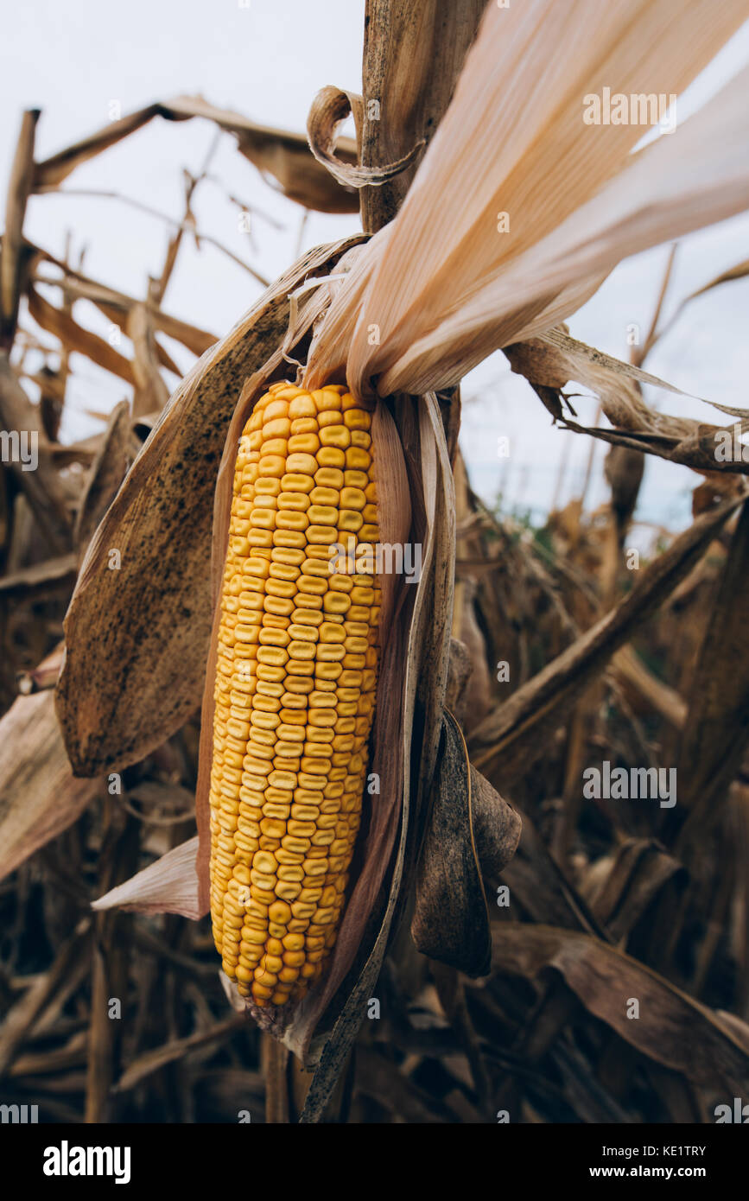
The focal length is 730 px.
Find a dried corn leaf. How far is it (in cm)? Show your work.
Location: (250, 144)
Edges: (39, 163), (355, 161)
Apparent span = sqrt((355 - 39)^2 + (163 - 161)^2) = 316 px
Actual span ≈ 15.2 cm
Depth = focal length * actual span / apparent span = 730 * 15.2 / 316 = 35.1 cm
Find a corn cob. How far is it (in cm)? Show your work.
Location: (292, 690)
Edges: (273, 1003), (311, 393)
Apparent span = sqrt((311 - 273)^2 + (1003 - 393)^2) = 611 px
Actual span ≈ 17.8 cm
Depth = focal length * actual span / apparent span = 730 * 17.8 / 611 = 21.3 cm
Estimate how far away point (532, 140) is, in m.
0.170
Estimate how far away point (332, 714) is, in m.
0.214
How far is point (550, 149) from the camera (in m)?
0.172
